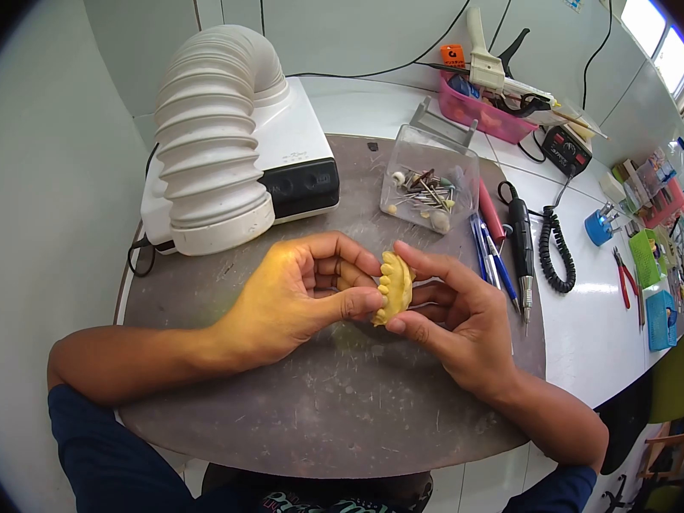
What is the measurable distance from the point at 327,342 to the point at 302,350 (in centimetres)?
2.3

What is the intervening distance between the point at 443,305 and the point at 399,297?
0.184 ft

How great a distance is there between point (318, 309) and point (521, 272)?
0.242m

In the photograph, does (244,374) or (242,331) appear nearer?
(242,331)

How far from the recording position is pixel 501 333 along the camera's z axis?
159 mm

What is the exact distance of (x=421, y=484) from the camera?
348 millimetres

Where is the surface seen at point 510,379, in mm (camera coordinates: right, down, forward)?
(133, 96, 160)

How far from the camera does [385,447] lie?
185 mm

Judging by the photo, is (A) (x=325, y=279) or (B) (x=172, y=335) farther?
(A) (x=325, y=279)

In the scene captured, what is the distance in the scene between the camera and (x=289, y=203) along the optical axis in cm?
22.7

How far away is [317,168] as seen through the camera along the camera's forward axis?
22.3 centimetres

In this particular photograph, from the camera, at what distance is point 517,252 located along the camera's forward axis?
26.8cm

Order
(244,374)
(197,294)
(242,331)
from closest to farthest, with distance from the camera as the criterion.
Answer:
(242,331)
(244,374)
(197,294)

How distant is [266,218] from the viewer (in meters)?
0.135

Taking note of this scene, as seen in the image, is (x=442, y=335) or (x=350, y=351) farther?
(x=350, y=351)

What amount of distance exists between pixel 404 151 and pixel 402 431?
12.05 inches

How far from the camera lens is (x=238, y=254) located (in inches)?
9.83

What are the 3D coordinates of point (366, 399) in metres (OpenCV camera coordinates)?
(0.022, 0.124, 0.204)

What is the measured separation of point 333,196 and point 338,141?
0.427 ft

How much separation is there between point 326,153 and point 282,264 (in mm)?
113

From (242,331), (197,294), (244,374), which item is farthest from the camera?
(197,294)

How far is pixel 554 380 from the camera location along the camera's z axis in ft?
0.716

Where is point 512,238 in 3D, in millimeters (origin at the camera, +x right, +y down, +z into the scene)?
(214, -25, 281)
